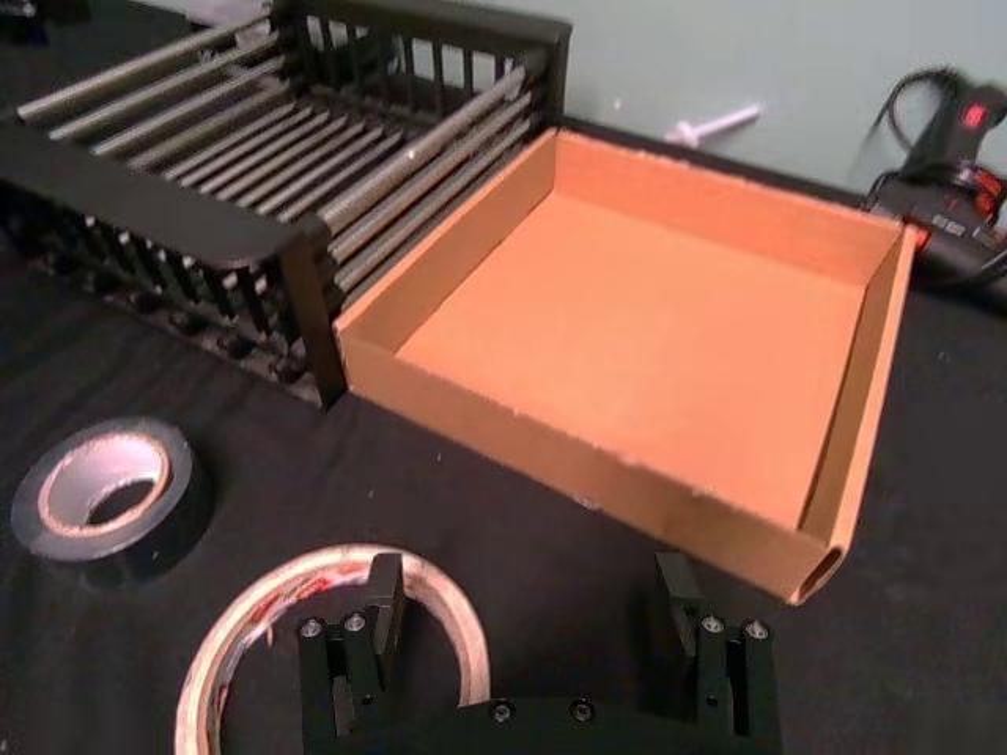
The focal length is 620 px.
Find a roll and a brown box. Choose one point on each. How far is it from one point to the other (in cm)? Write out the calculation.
Roll: at (68, 515), depth ≈ 22.5 cm
Brown box: at (658, 334), depth ≈ 30.3 cm
Difference in the image plane ≈ 24.6 cm
Depth difference = 30.3 - 22.5 = 7.8 cm
Straight-line distance = sqrt(difference in the image plane^2 + depth difference^2) = sqrt(24.6^2 + 7.8^2) = 25.8 cm
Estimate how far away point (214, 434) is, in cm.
26.2
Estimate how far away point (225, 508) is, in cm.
23.9
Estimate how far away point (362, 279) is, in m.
0.272
